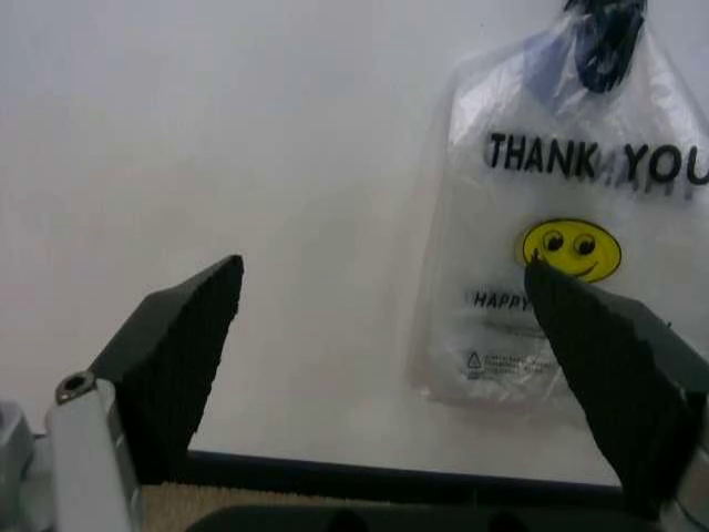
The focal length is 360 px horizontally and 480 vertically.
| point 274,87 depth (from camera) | 43 centimeters |
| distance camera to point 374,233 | 48 centimeters |
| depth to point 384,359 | 54 centimeters |
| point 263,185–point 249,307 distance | 13 centimeters |
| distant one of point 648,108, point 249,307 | point 249,307 |
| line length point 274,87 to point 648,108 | 42 centimeters |
